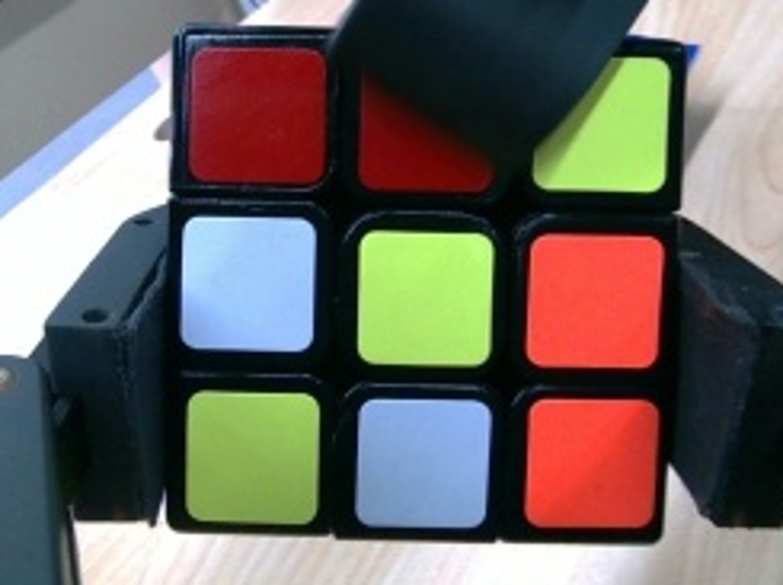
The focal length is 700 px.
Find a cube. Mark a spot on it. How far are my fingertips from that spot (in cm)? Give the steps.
Where the fingertips would meet: at (389, 251), depth ≈ 11.2 cm
Cube: at (426, 295), depth ≈ 8.3 cm
Ahead = object depth - fingertip depth = 8.3 - 11.2 = -2.9 cm
Right of the fingertips ≈ 0.2 cm
Down from the fingertips ≈ 0.5 cm
Total distance = sqrt(ahead^2 + right^2 + down^2) = sqrt((-2.9)^2 + 0.2^2 + 0.5^2) = 2.9 cm
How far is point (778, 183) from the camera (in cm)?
24.5
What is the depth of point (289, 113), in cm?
8.1
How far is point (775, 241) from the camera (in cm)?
22.7
